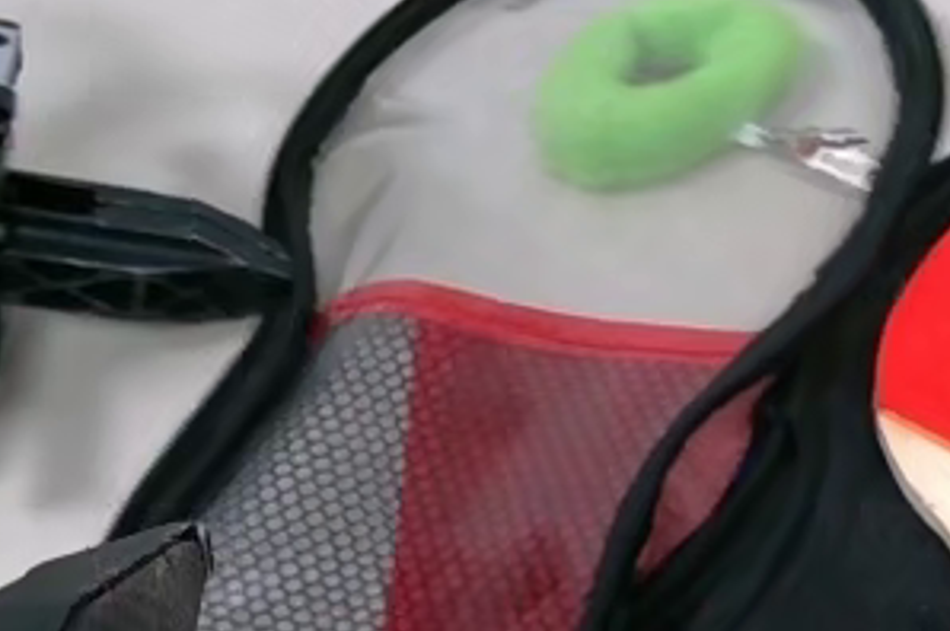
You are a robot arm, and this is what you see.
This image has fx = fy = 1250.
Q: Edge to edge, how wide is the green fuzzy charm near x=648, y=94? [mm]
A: roughly 77 mm
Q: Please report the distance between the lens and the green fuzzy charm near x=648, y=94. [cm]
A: I'd estimate 33.0 cm.
